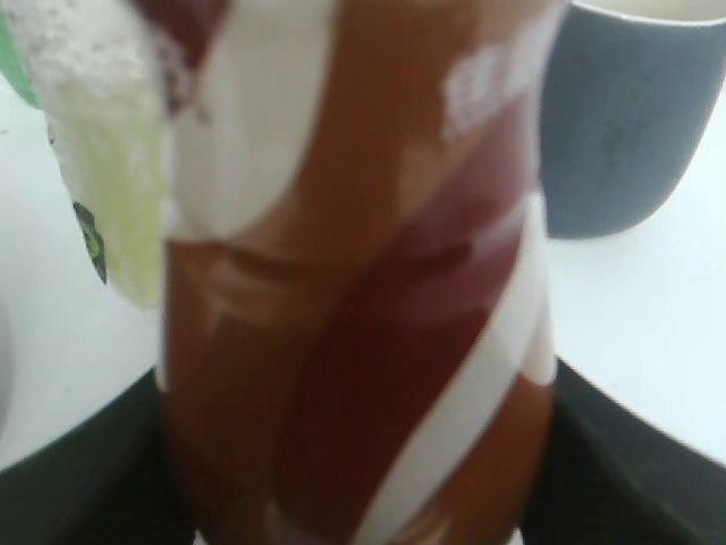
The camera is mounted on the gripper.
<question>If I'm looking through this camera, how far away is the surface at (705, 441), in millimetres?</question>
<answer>About 157 mm.</answer>
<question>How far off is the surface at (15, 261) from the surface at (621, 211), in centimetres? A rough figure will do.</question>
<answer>About 21 cm.</answer>
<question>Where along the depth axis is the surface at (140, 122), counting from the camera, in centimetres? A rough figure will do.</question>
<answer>About 13 cm.</answer>
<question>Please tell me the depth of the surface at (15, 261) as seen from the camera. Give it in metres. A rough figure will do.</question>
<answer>About 0.18 m.</answer>
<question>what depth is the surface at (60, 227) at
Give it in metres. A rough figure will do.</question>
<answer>About 0.20 m.</answer>
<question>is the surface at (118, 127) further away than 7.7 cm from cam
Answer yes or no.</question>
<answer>Yes.</answer>
